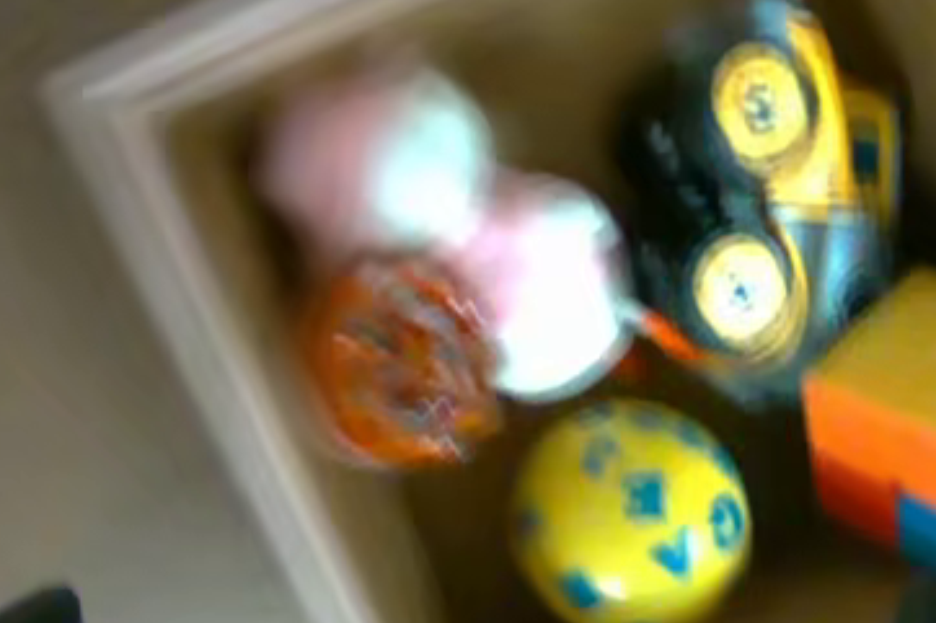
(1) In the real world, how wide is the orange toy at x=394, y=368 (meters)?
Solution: about 0.046 meters
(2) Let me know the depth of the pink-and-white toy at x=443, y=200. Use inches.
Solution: about 8.3 inches
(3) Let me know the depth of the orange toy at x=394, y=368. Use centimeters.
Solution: about 20.6 centimeters
